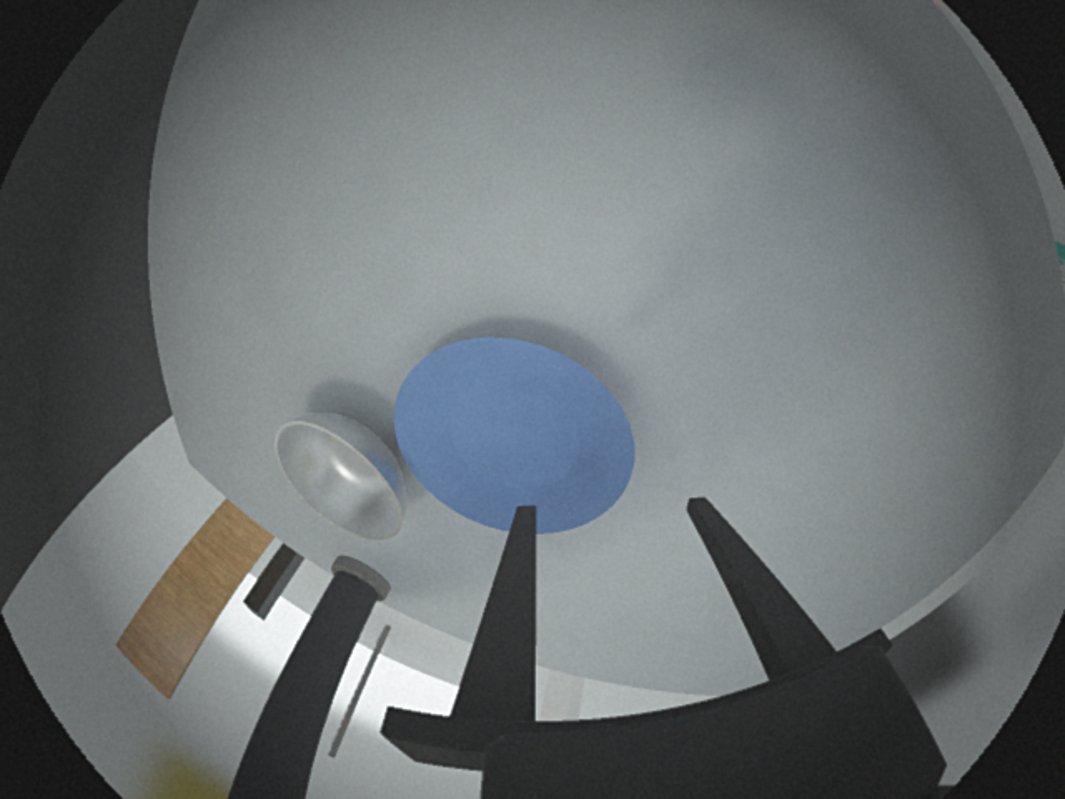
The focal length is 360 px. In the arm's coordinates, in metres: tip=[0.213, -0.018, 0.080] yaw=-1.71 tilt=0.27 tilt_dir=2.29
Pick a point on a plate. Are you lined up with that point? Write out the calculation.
Plate: pixel (513, 433)
Spot straight below the gripper: (613, 359)
Gap right in the image ≈ -0.059 m
Gap up in the image ≈ -0.056 m
Image right, in the arm's axes = (cos(yaw), sin(yaw)) = (cos(-1.71), sin(-1.71)) = (-0.139, -0.990)
Image up, in the arm's axes = (-sin(yaw), cos(yaw)) = (0.990, -0.139)
Move = gap right · image right + gap up · image up = -0.059 · (-0.139, -0.990) + (-0.056) · (0.990, -0.139) = (-0.047, 0.066) m
Target = tip + move = (0.213, -0.018) + (-0.047, 0.066) = (0.166, 0.048) m
Distance to move = √((-0.047)² + 0.066²) = 0.081 m
Lined up (within 0.02 m)? 0.081 ≥ 0.02, so no
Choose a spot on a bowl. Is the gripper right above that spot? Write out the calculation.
Bowl: pixel (343, 473)
Spot straight below the gripper: (613, 359)
Gap right in the image ≈ -0.222 m
Gap up in the image ≈ -0.124 m
Image right, in the arm's axes = (cos(yaw), sin(yaw)) = (cos(-1.71), sin(-1.71)) = (-0.139, -0.990)
Image up, in the arm's axes = (-sin(yaw), cos(yaw)) = (0.990, -0.139)
Move = gap right · image right + gap up · image up = -0.222 · (-0.139, -0.990) + (-0.124) · (0.990, -0.139) = (-0.092, 0.237) m
Target = tip + move = (0.213, -0.018) + (-0.092, 0.237) = (0.121, 0.219) m
Distance to move = √((-0.092)² + 0.237²) = 0.254 m
Lined up (within 0.02 m)? 0.254 ≥ 0.02, so no
